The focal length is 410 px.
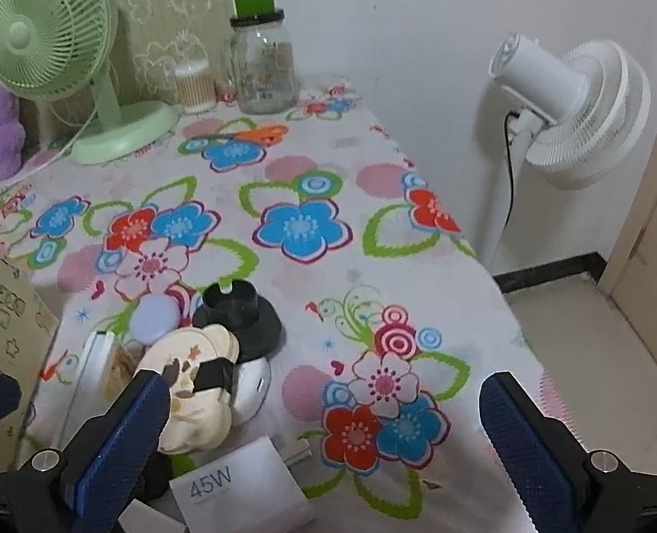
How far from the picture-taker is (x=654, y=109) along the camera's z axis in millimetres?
752

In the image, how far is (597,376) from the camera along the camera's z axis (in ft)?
3.125

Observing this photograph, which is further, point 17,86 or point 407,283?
point 17,86

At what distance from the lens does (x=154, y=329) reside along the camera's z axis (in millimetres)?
253

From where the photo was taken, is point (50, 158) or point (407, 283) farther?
point (50, 158)

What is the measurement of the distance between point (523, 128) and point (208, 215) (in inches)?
20.86

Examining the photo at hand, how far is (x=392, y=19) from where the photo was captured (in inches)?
22.97

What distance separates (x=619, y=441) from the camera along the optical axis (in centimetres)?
80.2

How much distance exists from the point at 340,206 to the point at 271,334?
0.513 feet

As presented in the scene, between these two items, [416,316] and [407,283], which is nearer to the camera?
[416,316]

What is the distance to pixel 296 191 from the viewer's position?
1.228 ft

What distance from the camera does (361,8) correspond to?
0.565 metres

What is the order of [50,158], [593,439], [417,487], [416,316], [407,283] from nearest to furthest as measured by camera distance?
[417,487] < [416,316] < [407,283] < [50,158] < [593,439]

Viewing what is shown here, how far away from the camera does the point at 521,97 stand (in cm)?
55.9

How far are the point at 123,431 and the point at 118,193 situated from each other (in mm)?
395

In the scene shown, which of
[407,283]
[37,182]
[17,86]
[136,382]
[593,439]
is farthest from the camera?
[593,439]

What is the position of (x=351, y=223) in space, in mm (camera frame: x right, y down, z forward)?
(19, -35, 335)

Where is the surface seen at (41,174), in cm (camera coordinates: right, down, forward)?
(-42.8, -13.7, 48.0)

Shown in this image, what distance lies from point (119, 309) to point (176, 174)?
0.649 ft

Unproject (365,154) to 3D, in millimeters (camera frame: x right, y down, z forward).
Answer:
(39, -120, 420)

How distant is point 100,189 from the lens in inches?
16.41

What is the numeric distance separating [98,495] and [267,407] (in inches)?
6.22

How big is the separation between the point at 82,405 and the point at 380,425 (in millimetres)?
162
